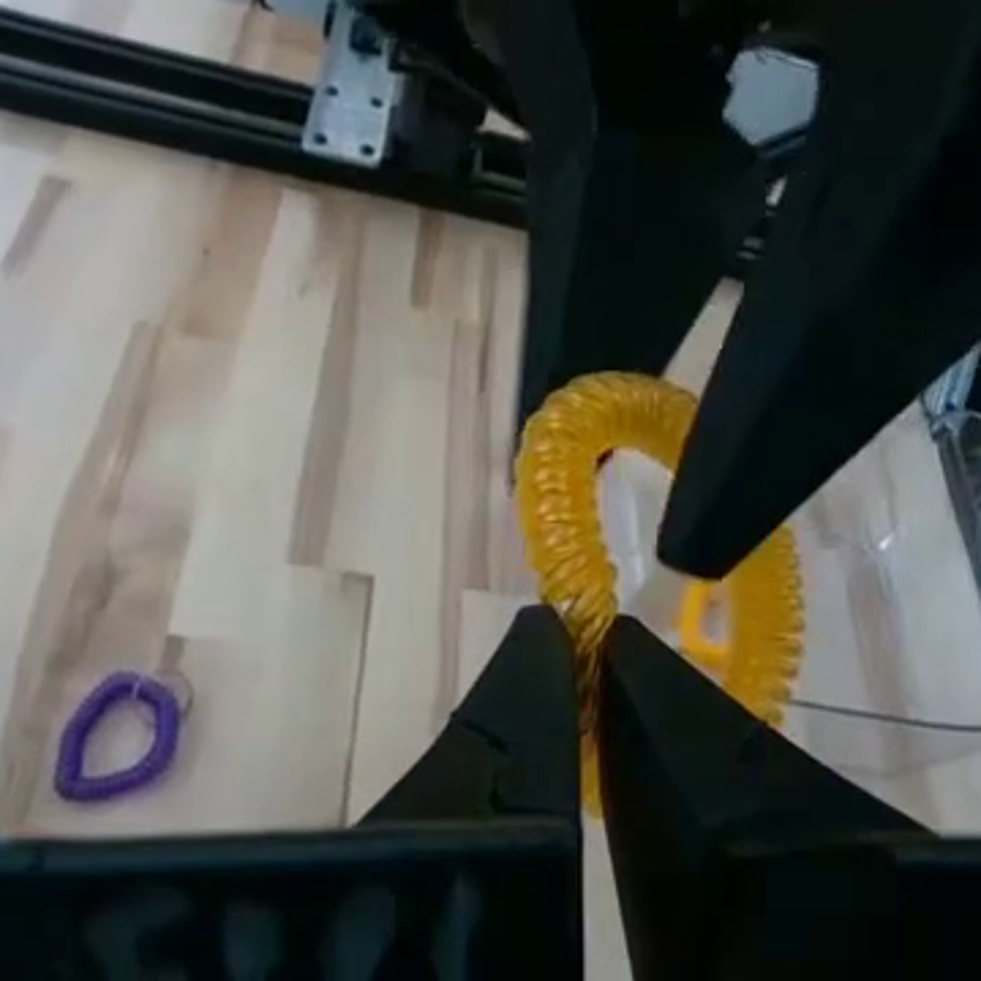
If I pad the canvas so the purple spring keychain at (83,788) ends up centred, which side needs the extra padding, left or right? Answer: left
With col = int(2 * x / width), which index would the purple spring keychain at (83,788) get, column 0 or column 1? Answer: column 0
